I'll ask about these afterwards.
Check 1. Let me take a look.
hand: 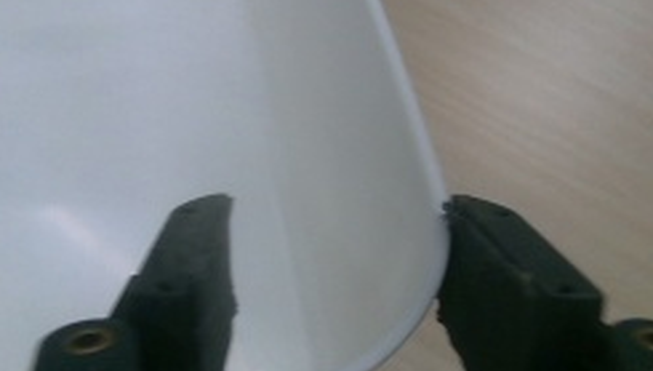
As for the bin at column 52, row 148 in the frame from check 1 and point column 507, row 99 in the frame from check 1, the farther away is point column 507, row 99 in the frame from check 1.
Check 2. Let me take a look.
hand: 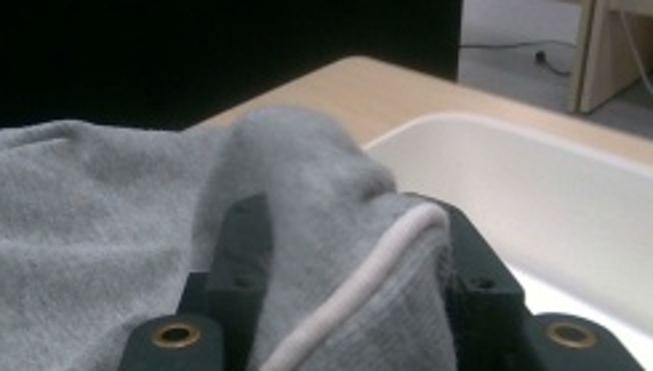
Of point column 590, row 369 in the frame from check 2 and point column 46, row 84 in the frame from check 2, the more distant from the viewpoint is point column 46, row 84 in the frame from check 2.
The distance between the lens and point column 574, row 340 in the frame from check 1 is 7.4 cm.
